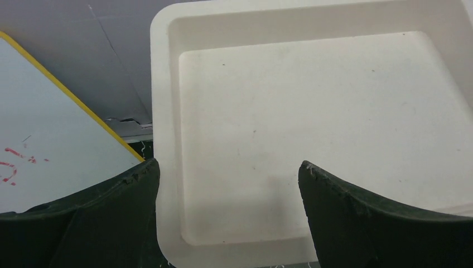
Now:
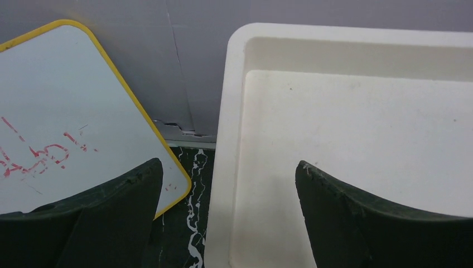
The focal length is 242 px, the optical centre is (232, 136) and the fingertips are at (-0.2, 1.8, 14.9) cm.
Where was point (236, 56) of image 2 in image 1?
[160, 43]
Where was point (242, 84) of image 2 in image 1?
[173, 70]
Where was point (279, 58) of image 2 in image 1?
[206, 36]
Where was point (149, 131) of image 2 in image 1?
[102, 132]
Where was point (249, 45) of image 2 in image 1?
[172, 28]
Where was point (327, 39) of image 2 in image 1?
[247, 11]
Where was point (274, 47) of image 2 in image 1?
[197, 27]
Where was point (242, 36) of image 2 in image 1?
[163, 19]
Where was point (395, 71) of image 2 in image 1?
[317, 33]
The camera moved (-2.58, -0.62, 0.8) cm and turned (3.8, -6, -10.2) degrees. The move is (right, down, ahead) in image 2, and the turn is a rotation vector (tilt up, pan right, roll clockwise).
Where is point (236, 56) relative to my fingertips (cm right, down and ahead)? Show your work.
In image 1: (160, 43)
Lens distortion: small
Corrected for the turn = (160, 43) rotated by (-3.8, 6, 10.2) degrees = (203, 54)
Parallax in x = 203 - 236 = -33 px
Pixels from centre = 203 - 232 = -29 px
Depth = (focal length * move right - pixels from centre * move ahead) / parallax = (242 * (-2.58) - (-29) * 0.8) / (-33) = (-624.36 - (-23.2)) / (-33) = -601.16 / (-33) = 18.2 cm
Right of the camera = (x - centre x) * depth / focal length = (236 - 232) * 18.2 / 242 = 0.3 cm
Down from the camera = (y - centre y) * depth / focal length = (56 - 136) * 18.2 / 242 = -6.0 cm
From the fingertips = (right, down, depth) - fingertips = (0.3, -6.0, 18.2) - (-0.2, 1.8, 14.9) = (0.5, -7.8, 3.3) cm
If I closed now, would that point be between the fingertips? no
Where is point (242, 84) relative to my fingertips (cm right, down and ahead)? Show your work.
In image 1: (173, 70)
Lens distortion: small
Corrected for the turn = (173, 70) rotated by (-3.8, 6, 10.2) degrees = (211, 81)
Parallax in x = 211 - 242 = -31 px
Pixels from centre = 211 - 232 = -21 px
Depth = (focal length * move right - pixels from centre * move ahead) / parallax = (242 * (-2.58) - (-21) * 0.8) / (-31) = (-624.36 - (-16.8)) / (-31) = -607.56 / (-31) = 19.6 cm
Right of the camera = (x - centre x) * depth / focal length = (242 - 232) * 19.6 / 242 = 0.8 cm
Down from the camera = (y - centre y) * depth / focal length = (84 - 136) * 19.6 / 242 = -4.2 cm
From the fingertips = (right, down, depth) - fingertips = (0.8, -4.2, 19.6) - (-0.2, 1.8, 14.9) = (1.0, -6.0, 4.7) cm
If I closed now, would that point be between the fingertips? no
